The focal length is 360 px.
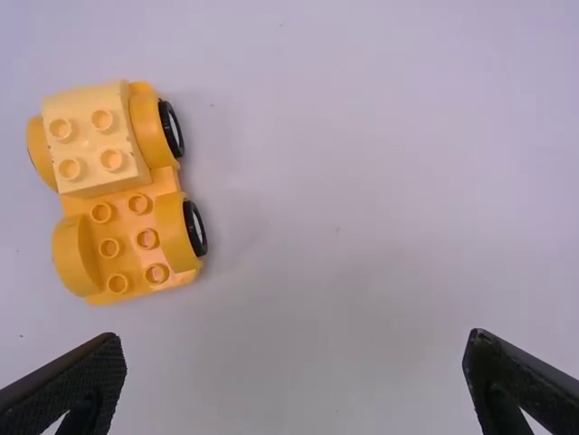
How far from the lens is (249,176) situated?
0.597 feet

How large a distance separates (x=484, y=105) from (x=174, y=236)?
0.577 ft

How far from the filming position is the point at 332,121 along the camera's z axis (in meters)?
0.186

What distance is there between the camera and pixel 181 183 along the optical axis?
17.9 cm

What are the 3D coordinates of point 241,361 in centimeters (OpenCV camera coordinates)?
(-2.5, 7.0, 17.8)

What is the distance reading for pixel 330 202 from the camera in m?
0.184

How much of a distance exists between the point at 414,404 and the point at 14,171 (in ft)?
0.770

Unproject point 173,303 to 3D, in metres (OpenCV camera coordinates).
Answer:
(-0.059, 0.041, 0.176)

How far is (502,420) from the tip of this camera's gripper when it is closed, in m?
0.051

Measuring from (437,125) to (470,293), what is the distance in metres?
0.092

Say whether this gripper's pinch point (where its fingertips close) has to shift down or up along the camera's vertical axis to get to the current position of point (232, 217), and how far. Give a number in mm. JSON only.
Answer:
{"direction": "up", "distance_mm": 37}

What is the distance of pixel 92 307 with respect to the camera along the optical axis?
0.173m

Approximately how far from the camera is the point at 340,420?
0.180m

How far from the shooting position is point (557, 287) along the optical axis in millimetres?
192

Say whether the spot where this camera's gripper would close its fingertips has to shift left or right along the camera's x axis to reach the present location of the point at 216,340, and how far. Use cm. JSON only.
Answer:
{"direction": "left", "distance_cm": 3.8}

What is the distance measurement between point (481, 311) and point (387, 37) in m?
0.155

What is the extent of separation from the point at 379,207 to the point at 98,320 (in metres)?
0.153

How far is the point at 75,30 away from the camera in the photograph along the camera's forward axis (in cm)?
17.8

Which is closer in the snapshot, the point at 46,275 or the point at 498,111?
the point at 46,275

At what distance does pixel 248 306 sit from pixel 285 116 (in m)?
0.099

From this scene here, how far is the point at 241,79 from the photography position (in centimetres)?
18.4

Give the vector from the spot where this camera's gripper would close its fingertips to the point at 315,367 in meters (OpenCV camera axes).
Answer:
(0.012, 0.039, 0.085)

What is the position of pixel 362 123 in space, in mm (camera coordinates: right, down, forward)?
(38, -52, 188)
